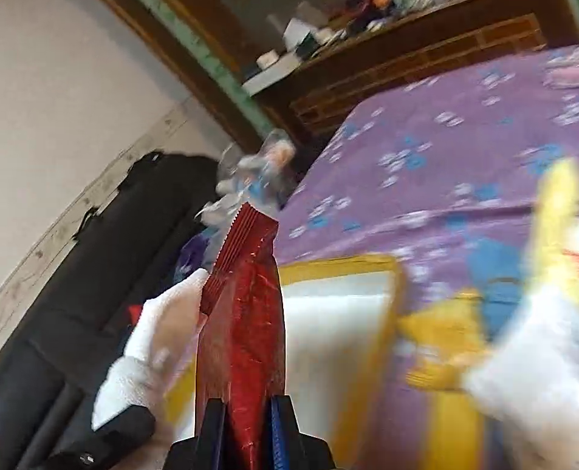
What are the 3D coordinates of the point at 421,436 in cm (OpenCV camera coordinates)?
(8.0, 11.2, 18.6)

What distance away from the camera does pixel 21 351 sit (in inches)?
35.81

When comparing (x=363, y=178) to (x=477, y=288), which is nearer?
(x=477, y=288)

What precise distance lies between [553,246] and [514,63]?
0.476 m

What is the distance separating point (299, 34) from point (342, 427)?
132.5 cm

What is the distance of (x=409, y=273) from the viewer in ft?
0.985

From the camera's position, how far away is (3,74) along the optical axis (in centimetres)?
112.4

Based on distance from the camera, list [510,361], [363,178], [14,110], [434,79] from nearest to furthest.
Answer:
[510,361], [363,178], [434,79], [14,110]

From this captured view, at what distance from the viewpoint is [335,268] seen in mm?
305

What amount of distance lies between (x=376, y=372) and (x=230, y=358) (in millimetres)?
144

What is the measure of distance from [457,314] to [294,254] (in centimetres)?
23.6

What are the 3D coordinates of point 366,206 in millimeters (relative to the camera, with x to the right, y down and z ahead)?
(87, -35, 424)

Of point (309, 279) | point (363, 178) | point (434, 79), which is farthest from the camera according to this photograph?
point (434, 79)

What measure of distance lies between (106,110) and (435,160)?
1497mm

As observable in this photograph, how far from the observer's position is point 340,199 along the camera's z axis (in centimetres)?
47.0

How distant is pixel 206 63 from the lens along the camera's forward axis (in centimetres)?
155.5

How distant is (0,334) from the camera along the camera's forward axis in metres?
0.977

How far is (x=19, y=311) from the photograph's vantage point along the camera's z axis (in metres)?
1.048

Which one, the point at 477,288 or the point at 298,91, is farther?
the point at 298,91

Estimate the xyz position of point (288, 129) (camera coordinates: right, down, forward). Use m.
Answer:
(0.005, -0.438, 1.507)

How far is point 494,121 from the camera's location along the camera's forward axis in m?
0.406

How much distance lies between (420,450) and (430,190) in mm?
269

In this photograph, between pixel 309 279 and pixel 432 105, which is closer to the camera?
pixel 309 279
